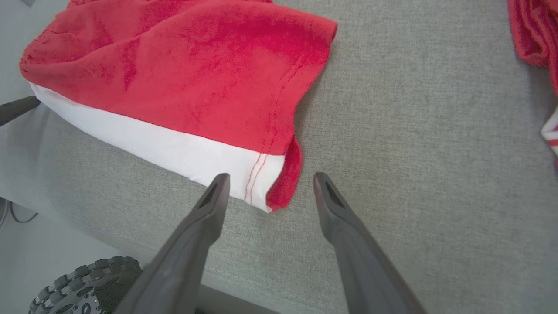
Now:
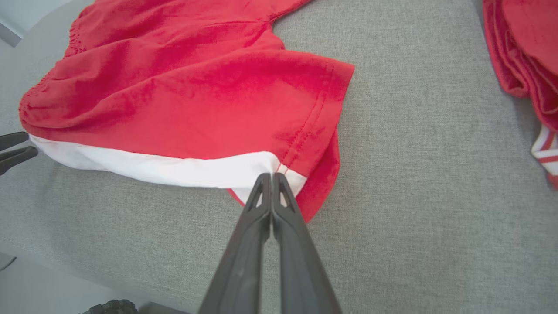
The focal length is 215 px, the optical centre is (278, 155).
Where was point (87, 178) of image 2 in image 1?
[78, 136]
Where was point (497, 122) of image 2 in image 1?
[505, 95]
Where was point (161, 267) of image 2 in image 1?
[137, 225]
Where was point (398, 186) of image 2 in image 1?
[376, 160]
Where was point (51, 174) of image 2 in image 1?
[49, 131]
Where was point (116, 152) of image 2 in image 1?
[99, 110]
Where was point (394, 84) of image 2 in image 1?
[388, 46]
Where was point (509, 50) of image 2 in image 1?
[533, 9]
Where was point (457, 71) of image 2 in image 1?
[466, 32]
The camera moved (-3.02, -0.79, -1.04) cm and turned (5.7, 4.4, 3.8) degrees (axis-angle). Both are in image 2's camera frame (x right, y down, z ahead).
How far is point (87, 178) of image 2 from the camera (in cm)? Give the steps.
Same point in image 1: (78, 136)
Lens distortion: too large to triangulate
Estimated depth ≈ 20.0 cm
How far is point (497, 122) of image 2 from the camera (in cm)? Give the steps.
Same point in image 1: (505, 95)
Lens distortion: too large to triangulate
Estimated depth ≈ 13.4 cm
